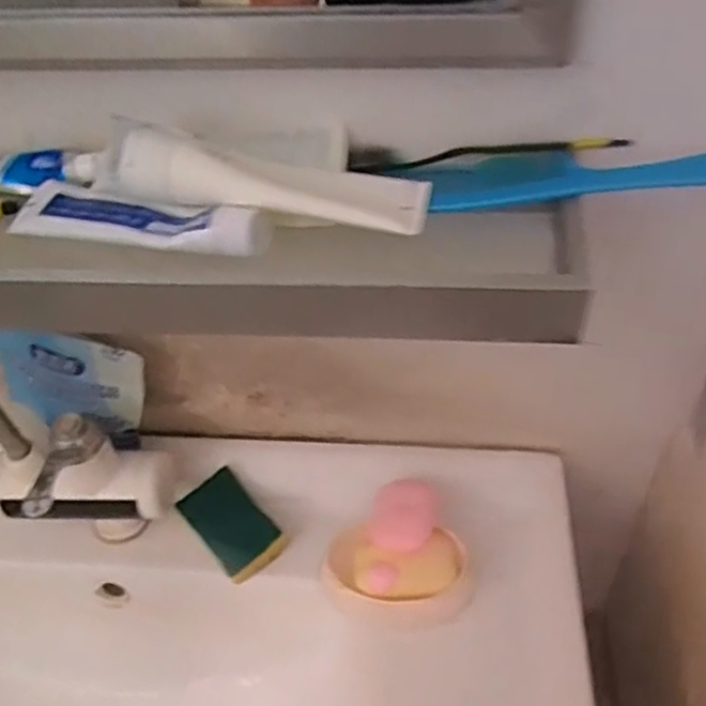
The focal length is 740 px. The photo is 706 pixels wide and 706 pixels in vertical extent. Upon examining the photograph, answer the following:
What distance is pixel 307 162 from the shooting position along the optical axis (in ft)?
1.490

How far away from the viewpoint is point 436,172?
45.9 cm

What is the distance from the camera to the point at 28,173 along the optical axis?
49.0cm

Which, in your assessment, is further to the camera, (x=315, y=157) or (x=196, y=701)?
(x=196, y=701)

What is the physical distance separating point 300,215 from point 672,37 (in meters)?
0.234

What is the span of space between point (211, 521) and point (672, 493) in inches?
15.65

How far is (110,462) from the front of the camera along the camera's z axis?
623 millimetres

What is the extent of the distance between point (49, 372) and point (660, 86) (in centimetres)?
50.8

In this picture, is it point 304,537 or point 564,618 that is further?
point 304,537

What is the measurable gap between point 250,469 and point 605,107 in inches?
17.09

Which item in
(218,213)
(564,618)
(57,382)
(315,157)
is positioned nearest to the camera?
(218,213)

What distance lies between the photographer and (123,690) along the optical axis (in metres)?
0.690

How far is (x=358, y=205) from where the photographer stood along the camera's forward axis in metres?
0.430

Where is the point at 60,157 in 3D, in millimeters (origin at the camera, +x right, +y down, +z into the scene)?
(-190, -127, 484)

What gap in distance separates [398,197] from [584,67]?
0.430 ft

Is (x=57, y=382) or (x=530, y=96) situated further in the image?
(x=57, y=382)

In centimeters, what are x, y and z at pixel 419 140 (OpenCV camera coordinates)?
(4.1, -13.2, 46.2)

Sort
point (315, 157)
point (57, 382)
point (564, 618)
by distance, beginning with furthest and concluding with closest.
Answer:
point (57, 382)
point (564, 618)
point (315, 157)

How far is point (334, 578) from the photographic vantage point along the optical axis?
1.990ft

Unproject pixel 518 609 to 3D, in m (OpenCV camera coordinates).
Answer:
(0.130, 0.202, 0.587)

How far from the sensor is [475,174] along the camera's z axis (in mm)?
451

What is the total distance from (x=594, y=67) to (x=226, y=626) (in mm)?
520

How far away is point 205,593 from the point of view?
655 millimetres
